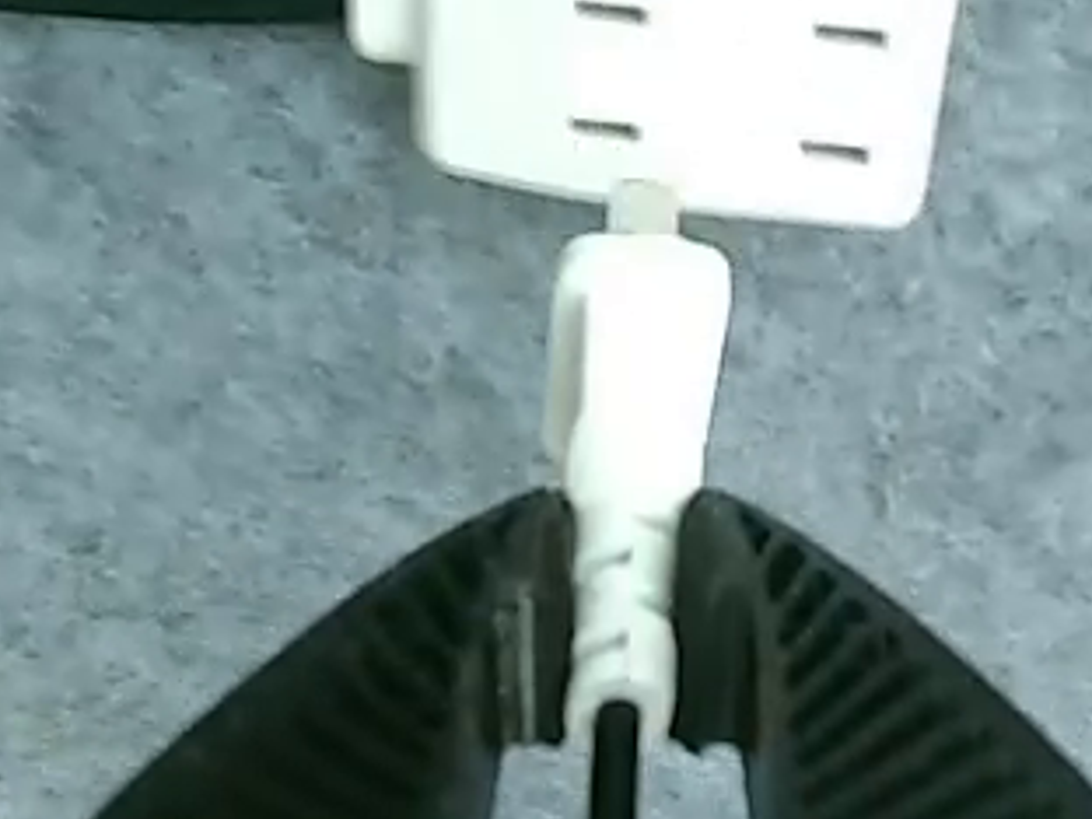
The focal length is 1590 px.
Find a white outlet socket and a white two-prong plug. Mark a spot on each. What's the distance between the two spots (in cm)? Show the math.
White outlet socket: at (677, 68), depth ≈ 16.2 cm
White two-prong plug: at (635, 351), depth ≈ 13.3 cm
Gap across the image ≈ 2.7 cm
Depth gap = 16.2 - 13.3 = 2.9 cm
Distance = √(gap across the image² + depth gap²) = √(2.7² + 2.9²) = 4.0 cm
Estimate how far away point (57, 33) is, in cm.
18.0
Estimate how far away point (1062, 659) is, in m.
0.218
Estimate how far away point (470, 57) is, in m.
0.162
